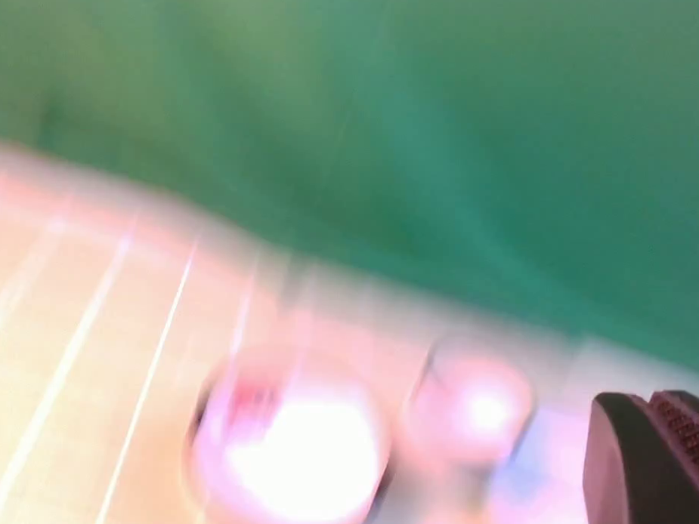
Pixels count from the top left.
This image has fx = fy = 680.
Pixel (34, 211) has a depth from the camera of 21.0 in.
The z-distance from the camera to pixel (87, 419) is 15.7 in.
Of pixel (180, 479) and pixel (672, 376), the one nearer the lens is pixel (180, 479).
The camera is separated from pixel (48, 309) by 18.0 in.
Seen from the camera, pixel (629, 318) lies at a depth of 24.6 in.
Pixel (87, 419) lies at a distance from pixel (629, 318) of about 18.5 in.
